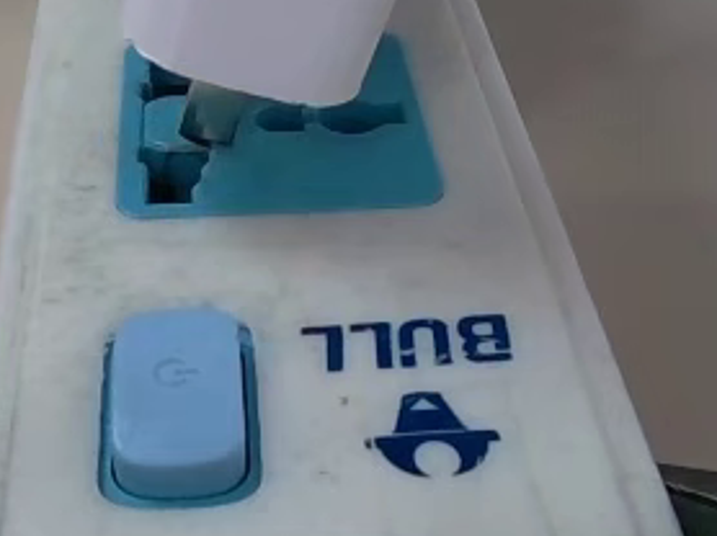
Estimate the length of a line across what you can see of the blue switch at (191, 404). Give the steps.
True size ≈ 1.1 cm
Edges: (104, 404), (248, 404)
Size in the image = 248 − 104 = 144 px
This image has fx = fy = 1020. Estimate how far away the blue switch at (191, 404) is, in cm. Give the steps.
Depth = focal length × true size ÷ size in the image = 1020 × 1.1 ÷ 144 = 7.8 cm
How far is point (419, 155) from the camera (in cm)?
9.9
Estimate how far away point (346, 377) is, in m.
0.082
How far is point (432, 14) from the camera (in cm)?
11.9
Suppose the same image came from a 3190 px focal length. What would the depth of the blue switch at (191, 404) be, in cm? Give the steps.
Depth = focal length × true size ÷ size in the image = 3190 × 1.1 ÷ 144 = 24.4 cm
